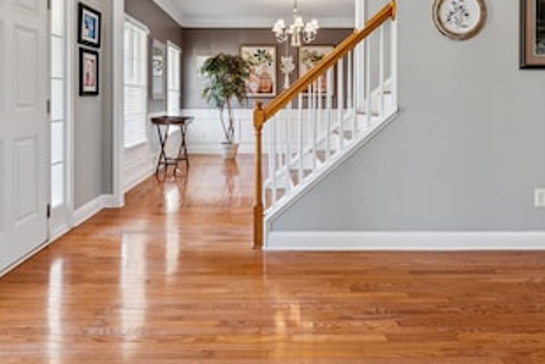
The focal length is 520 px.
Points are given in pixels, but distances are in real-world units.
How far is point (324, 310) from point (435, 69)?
6.01 ft

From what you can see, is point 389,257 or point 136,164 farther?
point 136,164

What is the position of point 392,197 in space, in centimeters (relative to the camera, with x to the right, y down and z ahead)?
(82, 9, 363)

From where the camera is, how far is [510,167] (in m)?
3.60

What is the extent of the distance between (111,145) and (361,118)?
243cm

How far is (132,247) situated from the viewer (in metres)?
3.75

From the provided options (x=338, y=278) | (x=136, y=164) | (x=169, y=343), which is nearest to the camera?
(x=169, y=343)

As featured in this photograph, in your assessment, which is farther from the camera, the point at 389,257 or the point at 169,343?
the point at 389,257

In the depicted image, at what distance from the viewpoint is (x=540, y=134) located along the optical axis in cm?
357

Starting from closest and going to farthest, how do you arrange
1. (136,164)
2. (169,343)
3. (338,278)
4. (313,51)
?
1. (169,343)
2. (338,278)
3. (136,164)
4. (313,51)

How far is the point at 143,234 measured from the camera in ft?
13.3

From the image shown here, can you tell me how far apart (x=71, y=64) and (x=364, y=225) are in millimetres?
2542

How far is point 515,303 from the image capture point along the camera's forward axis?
9.14 feet

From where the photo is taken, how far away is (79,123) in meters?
4.26

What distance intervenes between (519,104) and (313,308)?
206 cm

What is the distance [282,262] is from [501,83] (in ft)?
6.30

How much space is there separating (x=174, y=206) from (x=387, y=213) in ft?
7.32

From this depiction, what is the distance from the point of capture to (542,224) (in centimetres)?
367

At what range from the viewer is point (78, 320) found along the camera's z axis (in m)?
2.57

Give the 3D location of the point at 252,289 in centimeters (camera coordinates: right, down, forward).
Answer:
(-11, 57, 297)

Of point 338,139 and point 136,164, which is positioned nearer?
point 338,139

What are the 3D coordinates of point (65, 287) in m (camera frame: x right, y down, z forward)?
(-1.15, 0.57, 2.99)

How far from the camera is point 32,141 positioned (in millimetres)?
3425
